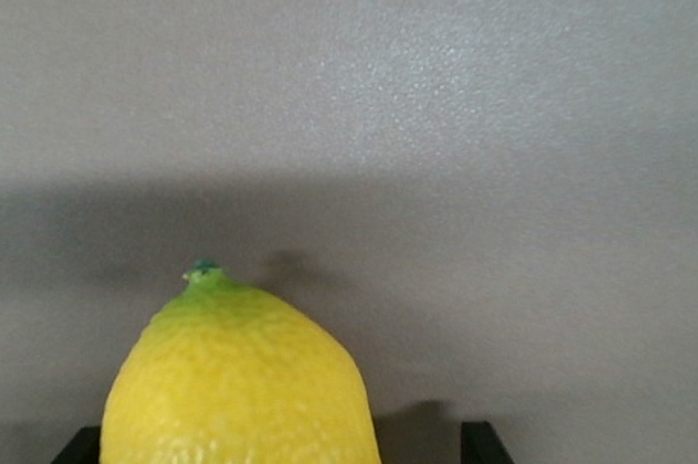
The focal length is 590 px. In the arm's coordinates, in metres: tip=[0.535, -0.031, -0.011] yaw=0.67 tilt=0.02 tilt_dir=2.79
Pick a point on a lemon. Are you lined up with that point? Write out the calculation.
Lemon: pixel (240, 463)
Spot straight below the gripper: (288, 432)
Offset right in the picture ~ -0.004 m
Offset up in the picture ~ 0.022 m (measured parallel to the ground, though from here the point appears below the landing spot)
Picture right, in the arm's axes = (cos(yaw), sin(yaw)) = (cos(0.67), sin(0.67)) = (0.784, 0.621)
Picture up, in the arm's axes = (-sin(yaw), cos(yaw)) = (-0.621, 0.784)
Move = offset right * picture right + offset up * picture up = -0.004 * (0.784, 0.621) + 0.022 * (-0.621, 0.784) = (-0.017, 0.015) m
Target = tip + move = (0.535, -0.031) + (-0.017, 0.015) = (0.518, -0.016) m
Distance to move = sqrt((-0.017)**2 + 0.015**2) = 0.023 m
Lined up (within 0.02 m)? 0.023 >= 0.02, so no
